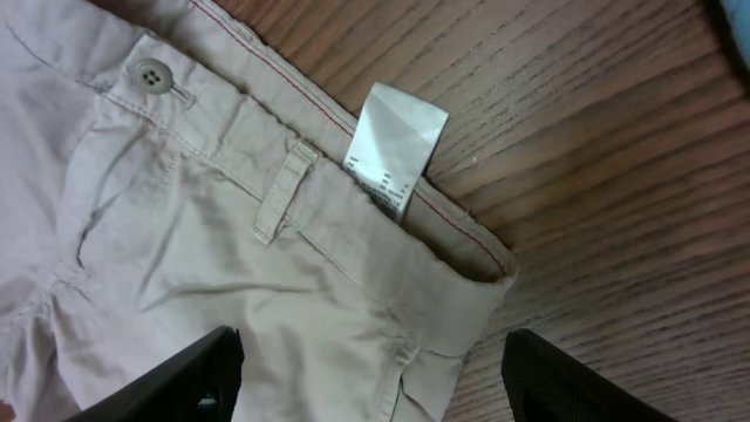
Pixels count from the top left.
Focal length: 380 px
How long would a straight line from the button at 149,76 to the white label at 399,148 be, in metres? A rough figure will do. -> 0.12 m.
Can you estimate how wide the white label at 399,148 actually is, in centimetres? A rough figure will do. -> 4 cm.
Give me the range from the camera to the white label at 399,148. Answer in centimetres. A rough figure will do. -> 17 cm.
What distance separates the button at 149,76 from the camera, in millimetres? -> 181 mm.
